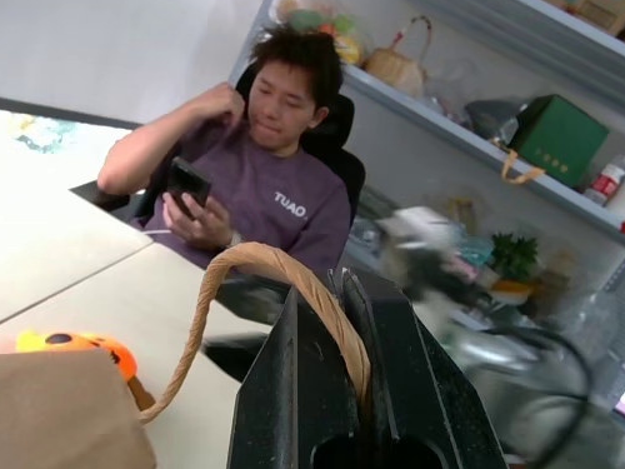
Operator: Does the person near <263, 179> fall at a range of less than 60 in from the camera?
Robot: Yes.
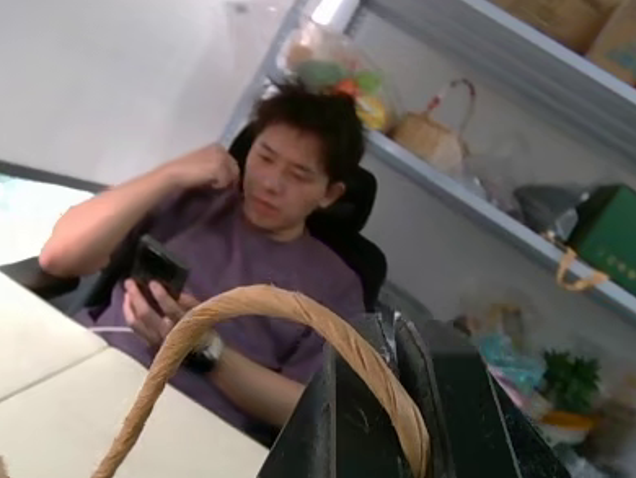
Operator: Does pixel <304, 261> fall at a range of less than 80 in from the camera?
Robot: Yes.
